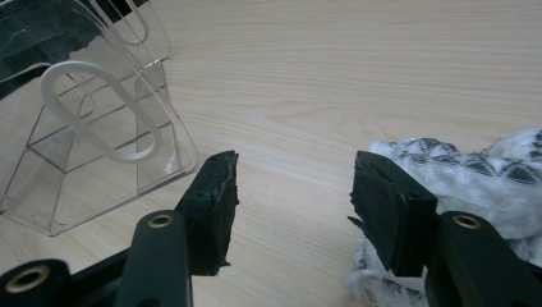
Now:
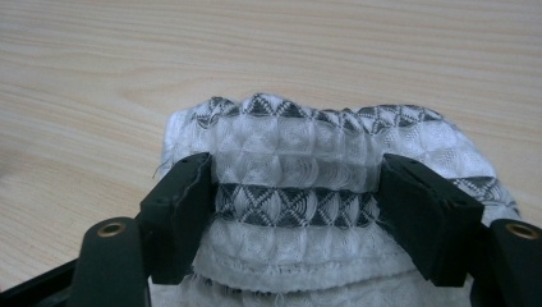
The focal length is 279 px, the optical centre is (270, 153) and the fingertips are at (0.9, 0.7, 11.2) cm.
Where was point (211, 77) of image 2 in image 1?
[335, 106]
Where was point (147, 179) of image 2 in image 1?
[297, 172]
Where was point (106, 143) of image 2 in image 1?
[265, 149]
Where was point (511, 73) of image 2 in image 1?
out of view
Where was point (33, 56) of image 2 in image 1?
[206, 96]
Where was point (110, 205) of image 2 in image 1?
[275, 187]
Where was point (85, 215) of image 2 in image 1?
[258, 193]
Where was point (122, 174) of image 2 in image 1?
[279, 169]
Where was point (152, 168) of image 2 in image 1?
[301, 165]
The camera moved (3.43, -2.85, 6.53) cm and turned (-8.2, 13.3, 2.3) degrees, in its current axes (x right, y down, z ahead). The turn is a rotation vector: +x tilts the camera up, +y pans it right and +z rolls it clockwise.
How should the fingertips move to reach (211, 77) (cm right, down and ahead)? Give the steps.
Match in image 1: (335, 106)
Lens distortion: small
Without the rotation = (335, 106) rotated by (8.2, -13.3, -2.3) degrees = (267, 64)
Parallax in x = 267 - 211 = 56 px
Pixels from centre = 267 - 270 = -3 px
Depth = (focal length * move right - pixels from centre * move ahead) / parallax = (279 * 3.43 - (-3) * 6.53) / 56 = (956.97 - (-19.59)) / 56 = 976.56 / 56 = 17.4 cm
Right of the camera = (x - centre x) * depth / focal length = (211 - 270) * 17.4 / 279 = -3.7 cm
Down from the camera = (y - centre y) * depth / focal length = (77 - 153) * 17.4 / 279 = -4.7 cm
Offset = (right, down, depth) - fingertips = (-3.7, -4.7, 17.4) - (0.9, 0.7, 11.2) = (-4.6, -5.4, 6.2) cm
Between the fingers? no
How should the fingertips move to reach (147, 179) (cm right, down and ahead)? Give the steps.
Match in image 1: (297, 172)
Lens distortion: small
Without the rotation = (297, 172) rotated by (8.2, -13.3, -2.3) degrees = (232, 132)
Parallax in x = 232 - 147 = 85 px
Pixels from centre = 232 - 270 = -38 px
Depth = (focal length * move right - pixels from centre * move ahead) / parallax = (279 * 3.43 - (-38) * 6.53) / 85 = (956.97 - (-248.14)) / 85 = 1205.11 / 85 = 14.2 cm
Right of the camera = (x - centre x) * depth / focal length = (147 - 270) * 14.2 / 279 = -6.3 cm
Down from the camera = (y - centre y) * depth / focal length = (179 - 153) * 14.2 / 279 = 1.3 cm
Offset = (right, down, depth) - fingertips = (-6.3, 1.3, 14.2) - (0.9, 0.7, 11.2) = (-7.2, 0.6, 3.0) cm
Between the fingers? no
